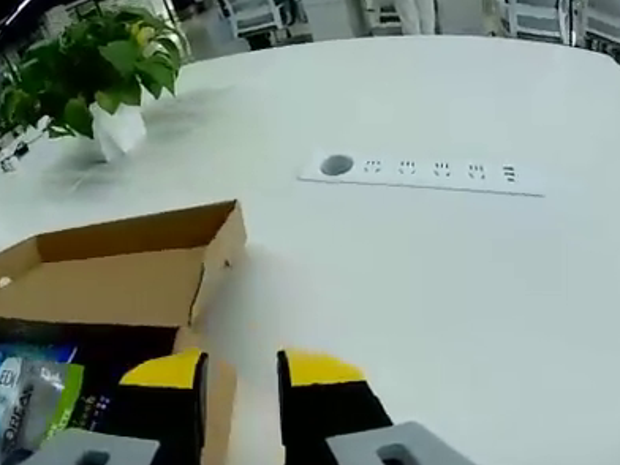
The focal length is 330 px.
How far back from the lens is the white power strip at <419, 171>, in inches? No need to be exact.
Around 14 in.
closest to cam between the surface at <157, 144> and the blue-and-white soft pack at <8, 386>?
The blue-and-white soft pack at <8, 386>, by the look of it.
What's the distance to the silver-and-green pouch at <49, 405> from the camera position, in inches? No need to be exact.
Its depth is about 6 in.
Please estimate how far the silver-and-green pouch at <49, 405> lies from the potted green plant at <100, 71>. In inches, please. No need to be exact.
approx 20 in
